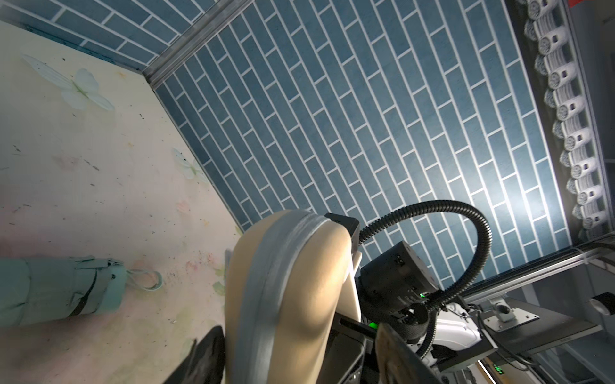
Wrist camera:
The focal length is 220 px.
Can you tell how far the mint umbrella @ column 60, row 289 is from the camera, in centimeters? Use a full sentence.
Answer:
The estimated depth of the mint umbrella @ column 60, row 289 from the camera is 21.4 cm.
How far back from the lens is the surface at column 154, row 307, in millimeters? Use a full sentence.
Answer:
The range from the camera to the surface at column 154, row 307 is 325 mm.
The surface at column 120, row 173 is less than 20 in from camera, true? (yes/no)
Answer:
Yes
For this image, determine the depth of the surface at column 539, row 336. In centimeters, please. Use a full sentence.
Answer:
From where the picture was taken, the surface at column 539, row 336 is about 54.1 cm away.
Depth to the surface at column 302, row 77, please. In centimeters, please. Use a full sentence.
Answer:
From the lens, the surface at column 302, row 77 is about 58.6 cm away.
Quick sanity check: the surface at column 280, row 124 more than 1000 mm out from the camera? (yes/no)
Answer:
No
